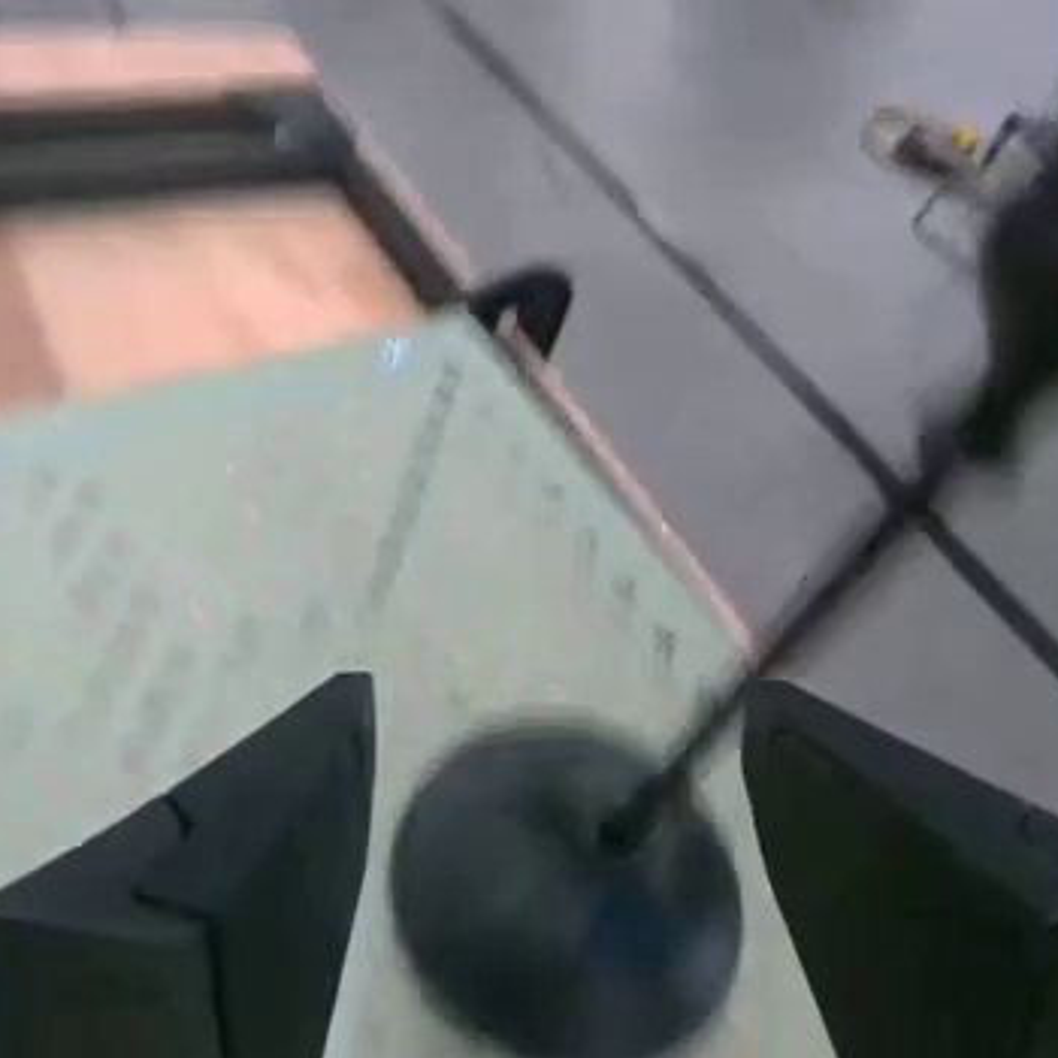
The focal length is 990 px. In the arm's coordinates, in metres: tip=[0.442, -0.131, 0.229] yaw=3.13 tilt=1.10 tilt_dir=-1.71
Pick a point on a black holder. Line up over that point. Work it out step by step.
Black holder: at (566, 887)
Where the gripper would land: (408, 969)
Gap right in the image ≈ 0.026 m
Gap up in the image ≈ 0.012 m
Image right, in the arm's axes = (cos(yaw), sin(yaw)) = (cos(3.13), sin(3.13)) = (-1.000, 0.012)
Image up, in the arm's axes = (-sin(yaw), cos(yaw)) = (-0.012, -1.000)
Move = gap right * image right + gap up * image up = 0.026 * (-1.000, 0.012) + 0.012 * (-0.012, -1.000) = (-0.026, -0.012) m
Target = tip + move = (0.442, -0.131) + (-0.026, -0.012) = (0.416, -0.143) m
Distance to move = sqrt((-0.026)^2 + (-0.012)^2) = 0.029 m
Lined up to begin with (within 0.02 m)? 0.029 >= 0.02, so no
